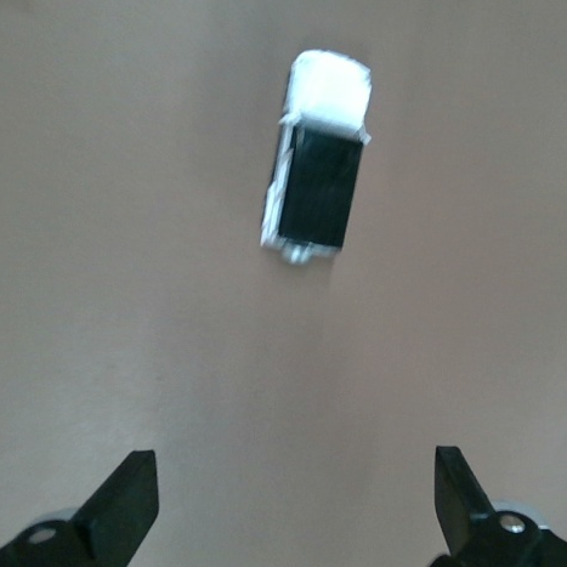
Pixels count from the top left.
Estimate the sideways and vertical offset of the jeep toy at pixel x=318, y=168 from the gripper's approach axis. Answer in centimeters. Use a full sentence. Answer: The sideways and vertical offset from the gripper's axis to the jeep toy at pixel x=318, y=168 is 0.3 cm to the right and 12.2 cm up.
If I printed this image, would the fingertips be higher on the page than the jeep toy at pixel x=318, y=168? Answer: No.
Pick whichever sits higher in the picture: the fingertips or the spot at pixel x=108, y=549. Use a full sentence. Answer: The fingertips are higher in the picture.
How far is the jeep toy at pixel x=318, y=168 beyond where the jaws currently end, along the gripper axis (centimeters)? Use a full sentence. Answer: The forward distance from the fingertips along the approach axis to the jeep toy at pixel x=318, y=168 is 14.8 cm.
